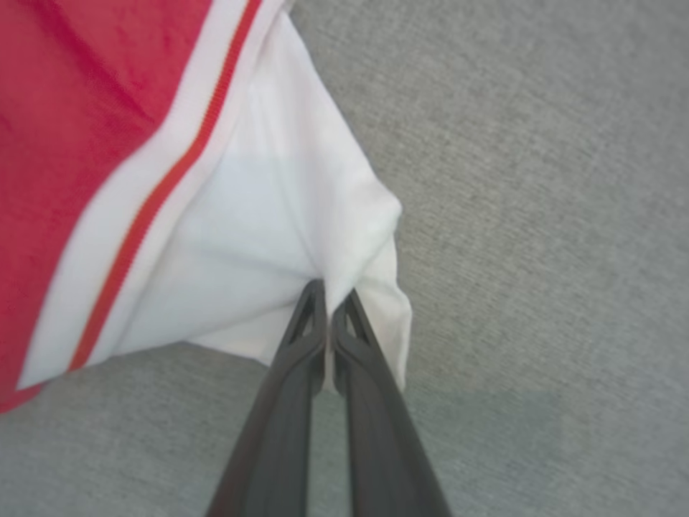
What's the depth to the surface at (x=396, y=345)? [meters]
The depth is 0.102 m.
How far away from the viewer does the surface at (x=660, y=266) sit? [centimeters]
Depth: 11.4 cm.
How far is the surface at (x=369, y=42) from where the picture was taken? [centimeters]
About 9.6 cm.
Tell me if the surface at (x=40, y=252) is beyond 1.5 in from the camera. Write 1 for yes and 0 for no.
1
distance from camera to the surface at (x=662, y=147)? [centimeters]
It's 11.0 cm away.
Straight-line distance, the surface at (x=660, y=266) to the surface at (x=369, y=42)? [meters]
approx 0.111 m
